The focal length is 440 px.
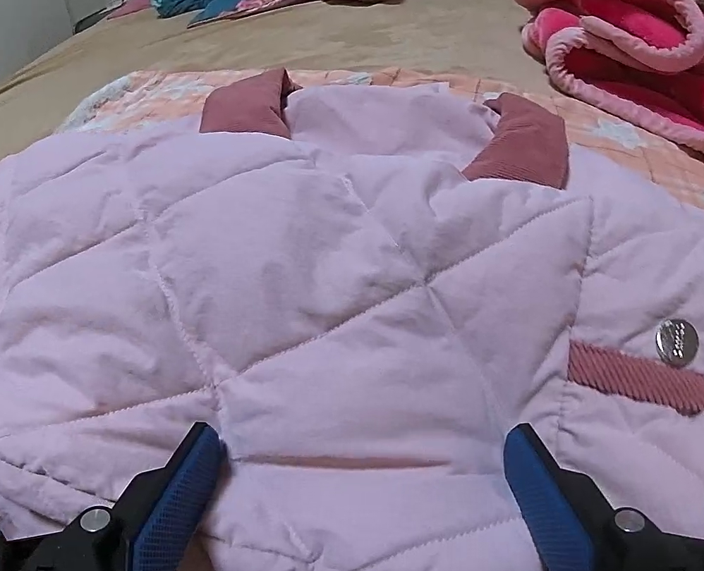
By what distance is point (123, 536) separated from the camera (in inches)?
2.43

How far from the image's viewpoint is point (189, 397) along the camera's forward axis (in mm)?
110

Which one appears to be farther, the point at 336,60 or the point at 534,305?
the point at 336,60

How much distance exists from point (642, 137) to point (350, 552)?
427 mm

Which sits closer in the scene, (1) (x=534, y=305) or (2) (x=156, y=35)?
(1) (x=534, y=305)

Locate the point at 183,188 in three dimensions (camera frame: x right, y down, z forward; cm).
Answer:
(-6.3, -3.7, 15.0)

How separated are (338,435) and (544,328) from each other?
0.214 feet

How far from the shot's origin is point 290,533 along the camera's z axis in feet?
0.28

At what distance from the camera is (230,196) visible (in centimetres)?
14.2

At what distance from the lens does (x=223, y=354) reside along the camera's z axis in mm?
116

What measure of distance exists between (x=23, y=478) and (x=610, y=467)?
16.3cm

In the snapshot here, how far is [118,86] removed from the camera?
0.45 metres

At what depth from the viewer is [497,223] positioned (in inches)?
5.09

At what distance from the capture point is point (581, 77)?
397 millimetres

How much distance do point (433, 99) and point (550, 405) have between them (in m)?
0.23

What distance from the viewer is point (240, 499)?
3.66 inches

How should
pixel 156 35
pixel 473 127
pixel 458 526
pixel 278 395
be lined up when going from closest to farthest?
pixel 458 526
pixel 278 395
pixel 473 127
pixel 156 35

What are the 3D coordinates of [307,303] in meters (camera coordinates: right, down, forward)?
(-0.012, 0.005, 0.120)

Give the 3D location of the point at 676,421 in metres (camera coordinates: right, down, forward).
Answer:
(0.096, 0.038, 0.096)

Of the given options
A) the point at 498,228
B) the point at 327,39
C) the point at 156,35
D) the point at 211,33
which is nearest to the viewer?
the point at 498,228

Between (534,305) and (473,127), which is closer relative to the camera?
(534,305)

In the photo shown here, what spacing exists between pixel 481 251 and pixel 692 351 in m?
0.08

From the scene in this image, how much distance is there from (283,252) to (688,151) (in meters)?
0.42
